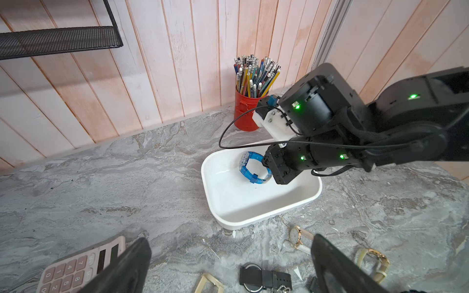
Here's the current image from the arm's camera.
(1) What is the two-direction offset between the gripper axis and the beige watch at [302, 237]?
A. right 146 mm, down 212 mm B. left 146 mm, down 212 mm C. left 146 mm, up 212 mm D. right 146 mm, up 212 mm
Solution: A.
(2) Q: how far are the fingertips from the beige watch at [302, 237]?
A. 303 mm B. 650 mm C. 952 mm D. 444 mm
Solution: A.
